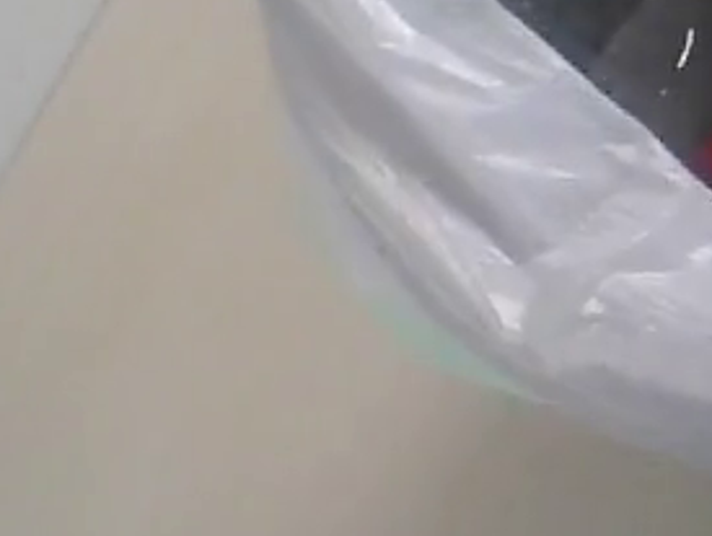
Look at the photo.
1. Need depth of the spot at (203, 66) from the camera. Give it in inches. Return JSON.
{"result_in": 23.0}
2. Now determine: the spot at (47, 306) or the spot at (438, 381), which is farther from the camera? Return JSON.
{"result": "spot at (47, 306)"}
3. Camera-to-spot at (604, 477) range? Give it in inches. Return JSON.
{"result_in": 17.8}
4. Depth of the spot at (115, 332) minus depth of the spot at (568, 511)? Give it in inches. Return JSON.
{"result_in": 4.2}
5. Check whether the distance from the camera to the spot at (519, 469) is below 8.3 in. Return JSON.
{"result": false}
